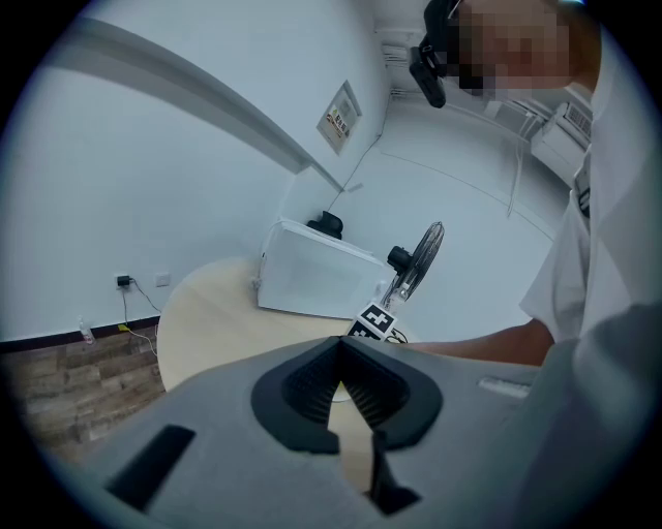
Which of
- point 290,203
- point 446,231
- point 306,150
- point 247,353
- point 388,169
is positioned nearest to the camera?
point 247,353

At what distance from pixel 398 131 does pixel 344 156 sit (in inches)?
34.63

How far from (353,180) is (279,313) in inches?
70.03

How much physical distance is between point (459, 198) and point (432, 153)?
0.614m

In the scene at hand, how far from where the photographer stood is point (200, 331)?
0.264m

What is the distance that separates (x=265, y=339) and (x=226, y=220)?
937 mm

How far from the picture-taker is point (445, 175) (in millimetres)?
1367

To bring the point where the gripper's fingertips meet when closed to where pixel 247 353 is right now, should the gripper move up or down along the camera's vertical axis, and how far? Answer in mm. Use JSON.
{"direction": "down", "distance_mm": 148}

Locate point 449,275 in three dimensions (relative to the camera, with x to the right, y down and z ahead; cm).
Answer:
(117.7, 14.4, 139.4)

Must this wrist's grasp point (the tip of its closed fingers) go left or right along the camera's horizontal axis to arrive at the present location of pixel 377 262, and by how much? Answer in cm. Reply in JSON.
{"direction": "right", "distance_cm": 14.0}

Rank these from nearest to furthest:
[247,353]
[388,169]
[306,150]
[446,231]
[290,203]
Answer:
[247,353]
[306,150]
[290,203]
[446,231]
[388,169]

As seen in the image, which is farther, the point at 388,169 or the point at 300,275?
the point at 388,169

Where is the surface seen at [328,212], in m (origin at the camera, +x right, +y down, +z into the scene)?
(-0.075, -0.573, 1.767)

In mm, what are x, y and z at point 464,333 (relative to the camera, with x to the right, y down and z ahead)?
(1410, 782, 1314)

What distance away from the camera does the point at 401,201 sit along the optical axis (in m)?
1.570

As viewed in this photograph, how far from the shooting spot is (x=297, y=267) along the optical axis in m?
0.425

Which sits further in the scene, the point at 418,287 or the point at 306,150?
the point at 418,287

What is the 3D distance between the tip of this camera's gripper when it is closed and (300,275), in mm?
345

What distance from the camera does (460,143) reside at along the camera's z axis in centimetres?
124.5

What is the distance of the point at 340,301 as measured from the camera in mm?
534

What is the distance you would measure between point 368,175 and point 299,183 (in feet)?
3.015

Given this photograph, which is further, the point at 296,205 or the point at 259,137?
the point at 296,205

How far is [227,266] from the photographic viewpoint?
56.1 cm

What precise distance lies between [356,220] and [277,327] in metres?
1.565

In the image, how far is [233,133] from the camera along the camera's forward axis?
0.660 meters

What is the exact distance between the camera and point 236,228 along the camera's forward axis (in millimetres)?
1023

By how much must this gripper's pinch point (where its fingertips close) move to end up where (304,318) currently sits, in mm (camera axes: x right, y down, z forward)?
(-108, 138, 385)
